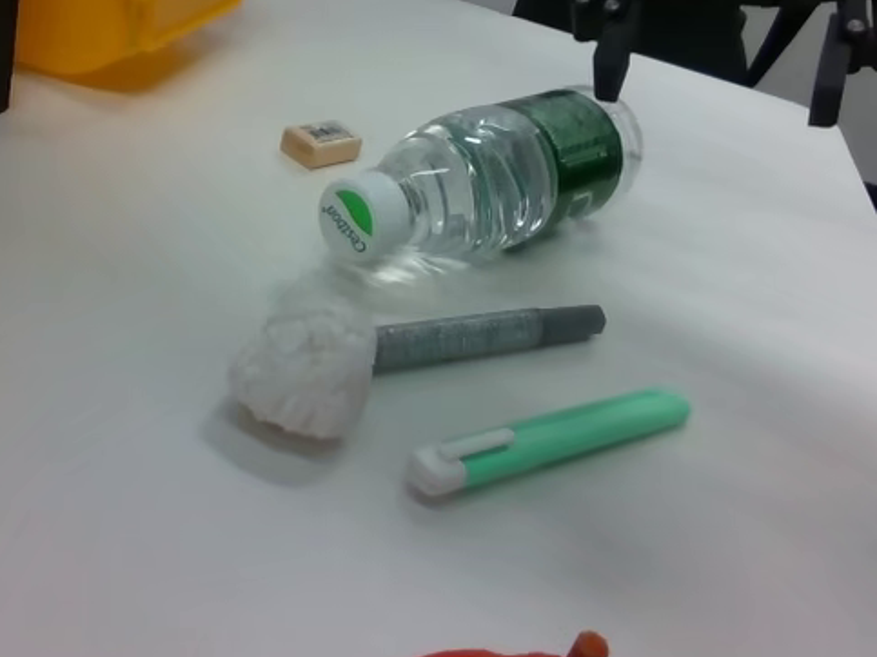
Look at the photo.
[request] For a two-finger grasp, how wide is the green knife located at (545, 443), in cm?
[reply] Roughly 1.5 cm.
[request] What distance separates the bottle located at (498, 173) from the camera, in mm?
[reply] Roughly 427 mm.
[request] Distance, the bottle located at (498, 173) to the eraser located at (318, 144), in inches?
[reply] Roughly 3.9 in.
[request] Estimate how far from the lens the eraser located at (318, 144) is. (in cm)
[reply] Roughly 49.6 cm.
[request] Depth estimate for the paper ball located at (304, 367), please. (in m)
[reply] Roughly 0.320 m.
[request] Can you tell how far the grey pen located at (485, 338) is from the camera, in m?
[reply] Roughly 0.391 m.
